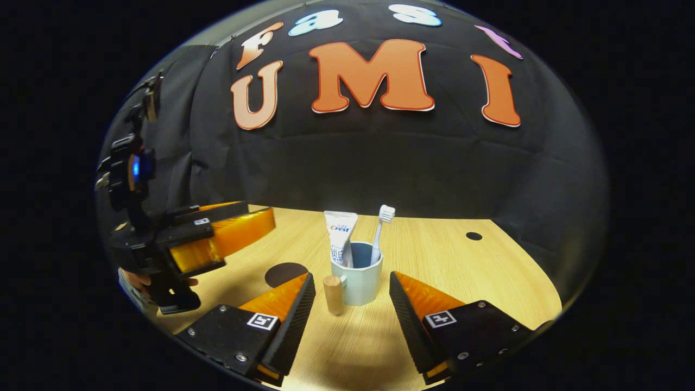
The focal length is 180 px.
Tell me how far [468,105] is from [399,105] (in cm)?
21.6

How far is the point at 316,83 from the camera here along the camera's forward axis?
44.0cm

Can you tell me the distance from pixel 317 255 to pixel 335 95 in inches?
20.98

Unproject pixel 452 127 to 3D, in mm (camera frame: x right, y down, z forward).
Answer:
(312, -277, 394)

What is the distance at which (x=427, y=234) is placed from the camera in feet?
1.529

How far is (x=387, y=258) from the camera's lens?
14.96 inches

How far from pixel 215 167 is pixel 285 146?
341 mm

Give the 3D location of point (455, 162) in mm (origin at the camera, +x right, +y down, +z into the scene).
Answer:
(332, -170, 444)

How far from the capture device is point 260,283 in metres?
0.303

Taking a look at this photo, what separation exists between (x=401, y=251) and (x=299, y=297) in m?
0.344

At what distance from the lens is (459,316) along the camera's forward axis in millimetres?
62

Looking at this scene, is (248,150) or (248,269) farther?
(248,150)

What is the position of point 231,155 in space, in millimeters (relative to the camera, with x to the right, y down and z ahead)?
(-486, -280, 619)

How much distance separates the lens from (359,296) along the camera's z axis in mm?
233

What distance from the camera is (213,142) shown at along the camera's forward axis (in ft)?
1.849

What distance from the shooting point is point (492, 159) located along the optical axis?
38.8 cm

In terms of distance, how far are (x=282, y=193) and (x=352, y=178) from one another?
1.019 feet

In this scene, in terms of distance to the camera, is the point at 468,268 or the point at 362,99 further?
the point at 362,99

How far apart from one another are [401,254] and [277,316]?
35.7cm

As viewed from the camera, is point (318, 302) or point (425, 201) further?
point (425, 201)

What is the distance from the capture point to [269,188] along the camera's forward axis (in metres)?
0.711

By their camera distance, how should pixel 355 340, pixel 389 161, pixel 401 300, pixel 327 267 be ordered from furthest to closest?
pixel 389 161 > pixel 327 267 > pixel 355 340 > pixel 401 300

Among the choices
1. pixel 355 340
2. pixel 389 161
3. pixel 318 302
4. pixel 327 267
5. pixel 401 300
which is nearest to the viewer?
pixel 401 300
